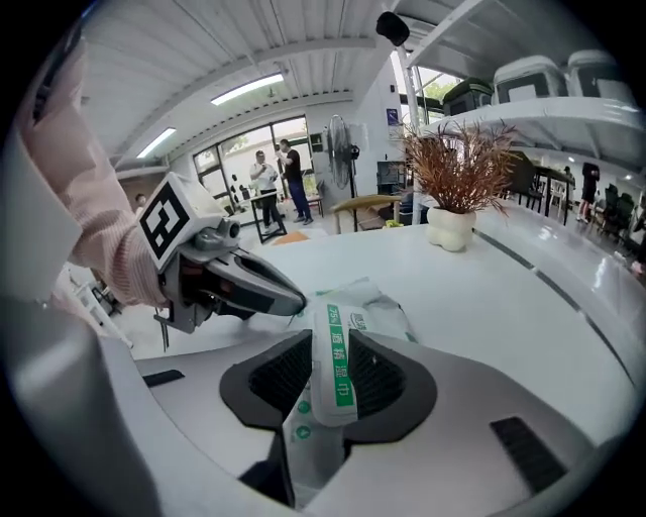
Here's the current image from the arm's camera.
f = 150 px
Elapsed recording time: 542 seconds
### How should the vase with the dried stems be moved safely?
Hold it by its solid body and keep it upright, so the brittle stems don't snap.

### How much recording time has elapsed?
542 seconds

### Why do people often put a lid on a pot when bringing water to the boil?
The lid traps heat and steam, so the water boils sooner.

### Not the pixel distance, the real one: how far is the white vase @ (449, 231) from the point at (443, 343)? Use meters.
That's roughly 0.222 m.

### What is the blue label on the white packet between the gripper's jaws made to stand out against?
The label is green, not blue; the packet is white

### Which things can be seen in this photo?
Wipes packet, potted plant, fan, people, tables, gripper

